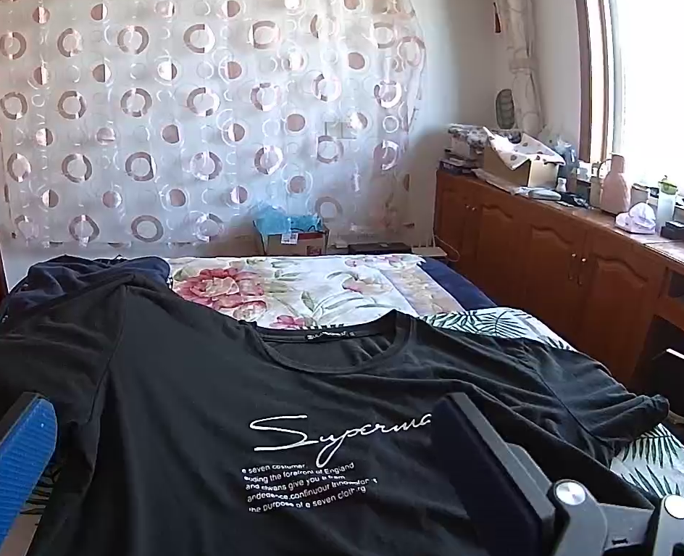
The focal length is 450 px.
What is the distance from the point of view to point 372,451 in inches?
13.95

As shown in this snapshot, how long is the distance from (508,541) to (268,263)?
1463 mm

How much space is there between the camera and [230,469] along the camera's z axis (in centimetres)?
32.0

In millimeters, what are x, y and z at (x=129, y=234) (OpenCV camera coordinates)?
(-1019, -214, 1992)

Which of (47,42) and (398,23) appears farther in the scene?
(398,23)

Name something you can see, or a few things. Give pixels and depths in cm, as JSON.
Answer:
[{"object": "floral bed", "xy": [325, 288], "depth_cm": 134.2}, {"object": "black T-shirt", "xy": [253, 512], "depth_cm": 28.3}]

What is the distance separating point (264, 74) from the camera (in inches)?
75.64

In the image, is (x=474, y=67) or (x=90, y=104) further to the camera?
(x=474, y=67)

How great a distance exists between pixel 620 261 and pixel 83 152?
2258 millimetres

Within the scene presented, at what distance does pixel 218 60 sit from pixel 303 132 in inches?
20.91

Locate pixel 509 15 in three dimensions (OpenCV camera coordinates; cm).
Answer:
(92.2, -128.2, 188.0)

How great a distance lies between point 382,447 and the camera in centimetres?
35.9

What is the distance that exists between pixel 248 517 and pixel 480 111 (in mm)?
2443

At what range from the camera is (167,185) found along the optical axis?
1.97 metres

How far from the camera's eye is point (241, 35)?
1825 mm

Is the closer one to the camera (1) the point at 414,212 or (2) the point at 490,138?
(2) the point at 490,138

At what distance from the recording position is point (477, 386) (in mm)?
448

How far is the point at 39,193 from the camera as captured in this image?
5.867 ft
